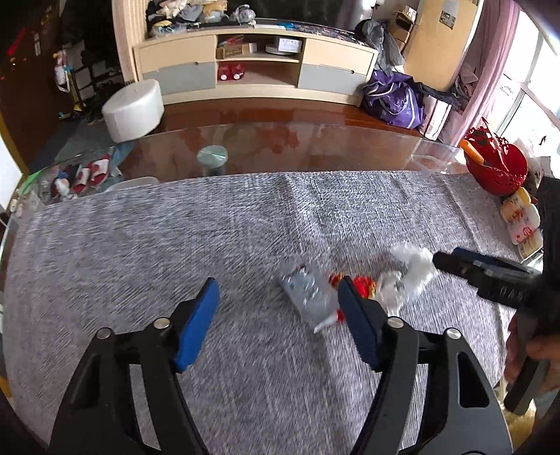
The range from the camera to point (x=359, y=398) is 14.1 cm.
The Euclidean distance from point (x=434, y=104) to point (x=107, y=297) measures 186.6 cm.
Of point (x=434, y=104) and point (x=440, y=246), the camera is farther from point (x=434, y=104).
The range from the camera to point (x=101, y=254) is 18.2 cm.
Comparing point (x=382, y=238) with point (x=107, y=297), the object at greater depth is point (x=382, y=238).
